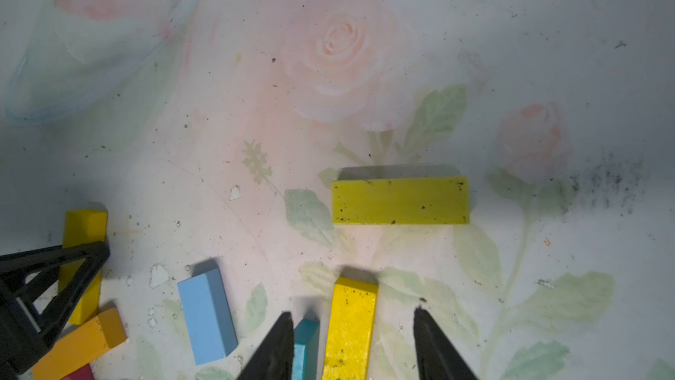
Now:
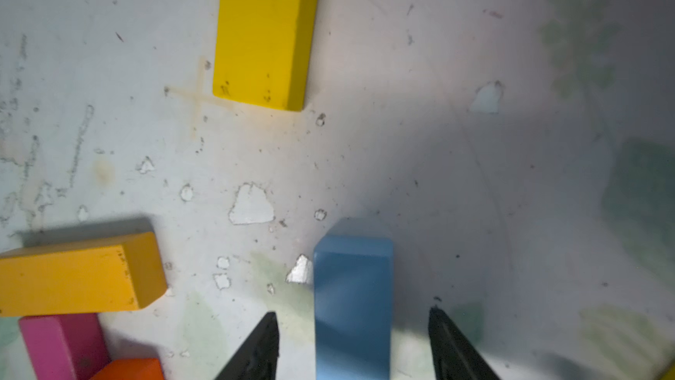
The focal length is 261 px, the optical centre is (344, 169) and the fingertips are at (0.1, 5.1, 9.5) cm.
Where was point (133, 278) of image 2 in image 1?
[105, 334]
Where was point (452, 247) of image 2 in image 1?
[242, 261]
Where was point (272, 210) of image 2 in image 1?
[167, 274]
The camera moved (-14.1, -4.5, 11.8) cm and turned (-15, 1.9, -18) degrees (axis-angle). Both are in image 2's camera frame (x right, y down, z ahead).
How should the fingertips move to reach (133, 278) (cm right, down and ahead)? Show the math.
Same point in image 1: (105, 334)
Lens distortion: small, but non-square pixels can throw off triangulation
Estimated depth ≈ 11.5 cm
Right of the camera ≈ -9.4 cm
Down from the camera ≈ 4.5 cm
Offset = (right, down, depth) - fingertips = (-9.4, 4.5, 11.5) - (0.1, 5.1, 9.5) = (-9.5, -0.6, 2.0) cm
Is that point where the fingertips would close? no
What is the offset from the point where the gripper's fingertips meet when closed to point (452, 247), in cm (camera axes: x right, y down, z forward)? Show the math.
Same point in image 1: (242, 261)
Lens distortion: small
With the camera's turn undone = (242, 261) rotated by (15, -1.9, 18) degrees = (224, 155)
Parallax in x = 224 - 452 = -228 px
Pixels from centre = 224 - 344 = -120 px
Depth = (focal length * move right - pixels from centre * move ahead) / parallax = (261 * (-14.1) - (-120) * 11.8) / (-228) = (-3680.1 - (-1416)) / (-228) = -2264.1 / (-228) = 9.9 cm
Right of the camera ≈ 4.1 cm
Down from the camera ≈ 2.7 cm
Offset = (right, down, depth) - fingertips = (4.1, 2.7, 9.9) - (0.1, 5.1, 9.5) = (4.0, -2.4, 0.4) cm
Is that point where the fingertips would close? no
